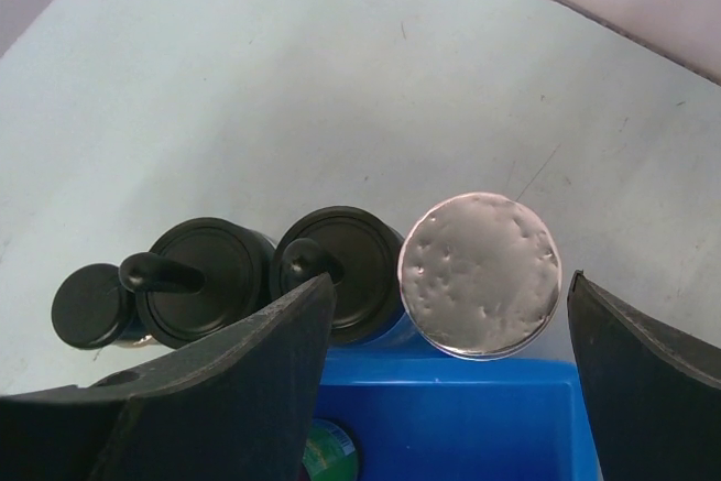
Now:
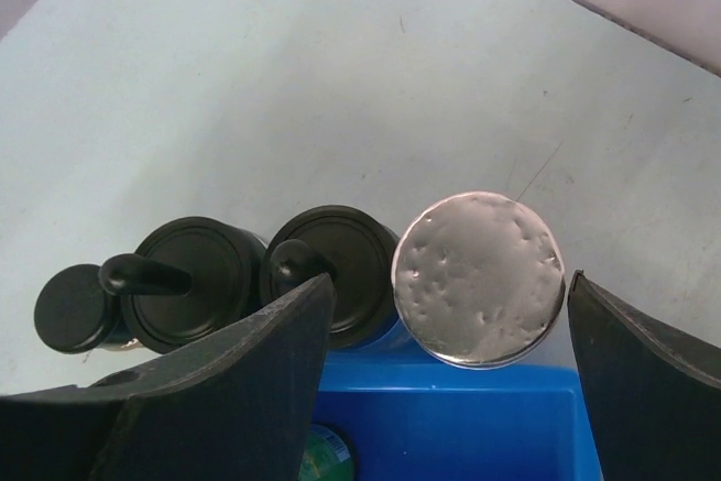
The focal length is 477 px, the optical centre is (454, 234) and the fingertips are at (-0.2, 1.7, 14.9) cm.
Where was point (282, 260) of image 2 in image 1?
[294, 257]
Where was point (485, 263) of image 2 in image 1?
[486, 260]
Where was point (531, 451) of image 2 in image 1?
[531, 446]
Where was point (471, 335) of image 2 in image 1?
[473, 327]
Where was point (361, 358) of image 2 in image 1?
[366, 353]
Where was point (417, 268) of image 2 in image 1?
[422, 264]
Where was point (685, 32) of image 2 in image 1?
[678, 39]
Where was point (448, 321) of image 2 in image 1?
[451, 315]
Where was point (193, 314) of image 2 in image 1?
[205, 311]
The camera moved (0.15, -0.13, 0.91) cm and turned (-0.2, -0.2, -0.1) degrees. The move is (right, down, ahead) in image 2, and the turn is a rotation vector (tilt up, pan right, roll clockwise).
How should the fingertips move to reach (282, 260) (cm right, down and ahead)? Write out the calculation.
Match in image 1: (294, 257)
Lens distortion: small
Without the rotation = (294, 257) rotated by (0.2, 0.2, 0.1) degrees = (296, 255)
Parallax in x = 296 - 282 = 14 px
Pixels from centre = 296 - 454 = -158 px
Depth = (focal length · move right - pixels from centre · move ahead) / parallax = (477 · 0.15 - (-158) · 0.91) / 14 = (71.55 - (-143.78)) / 14 = 215.33 / 14 = 15.4 cm
Right of the camera = (x - centre x) · depth / focal length = (282 - 454) · 15.4 / 477 = -5.6 cm
Down from the camera = (y - centre y) · depth / focal length = (260 - 234) · 15.4 / 477 = 0.8 cm
Offset = (right, down, depth) - fingertips = (-5.6, 0.8, 15.4) - (-0.2, 1.7, 14.9) = (-5.4, -0.9, 0.5) cm
Between the fingers? no
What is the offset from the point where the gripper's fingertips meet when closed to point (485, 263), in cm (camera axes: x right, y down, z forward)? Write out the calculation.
Match in image 1: (486, 260)
Lens distortion: small
Without the rotation = (486, 260) rotated by (0.2, 0.2, 0.1) degrees = (488, 258)
Parallax in y = 258 - 263 = -5 px, too small to triangulate
Depth by eye ≈ 15.4 cm
Right of the camera = (x - centre x) · depth / focal length = (485 - 454) · 15.4 / 477 = 1.0 cm
Down from the camera = (y - centre y) · depth / focal length = (263 - 234) · 15.4 / 477 = 0.9 cm
Offset = (right, down, depth) - fingertips = (1.0, 0.9, 15.4) - (-0.2, 1.7, 14.9) = (1.2, -0.8, 0.5) cm
Between the fingers? maybe
